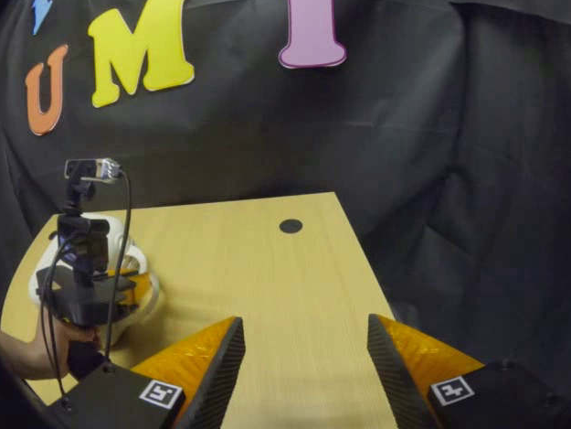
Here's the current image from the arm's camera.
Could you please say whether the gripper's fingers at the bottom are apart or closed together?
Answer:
The gripper's fingers are apart.
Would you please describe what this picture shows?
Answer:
A gripper's two fingers reach over a light wooden table, with a hand holding a device with a camera on the left and colourful letters on a black cloth behind.
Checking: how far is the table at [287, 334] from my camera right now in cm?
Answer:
48.9
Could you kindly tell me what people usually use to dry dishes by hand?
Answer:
A tea towel.
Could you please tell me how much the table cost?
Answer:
The photo can't show what the table cost, so I can't tell.
